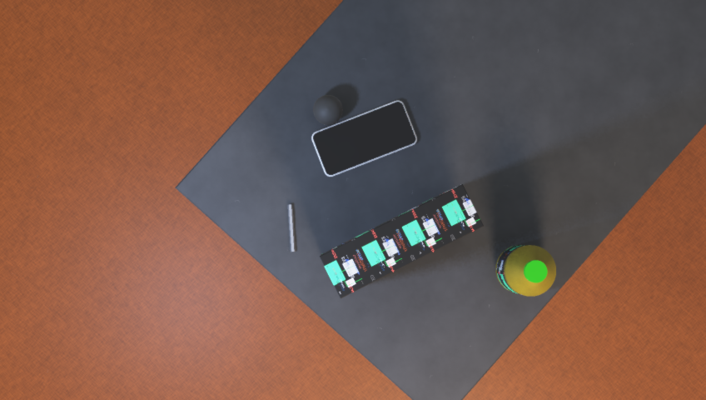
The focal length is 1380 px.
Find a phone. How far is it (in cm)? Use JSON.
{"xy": [364, 138], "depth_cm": 199.5}
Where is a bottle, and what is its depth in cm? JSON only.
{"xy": [526, 270], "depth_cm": 183.8}
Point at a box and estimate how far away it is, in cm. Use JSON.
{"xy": [400, 241], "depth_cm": 171.9}
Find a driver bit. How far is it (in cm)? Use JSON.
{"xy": [291, 227], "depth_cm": 199.2}
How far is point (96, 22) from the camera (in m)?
2.936
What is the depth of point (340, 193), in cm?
200.1
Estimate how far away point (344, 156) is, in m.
1.994
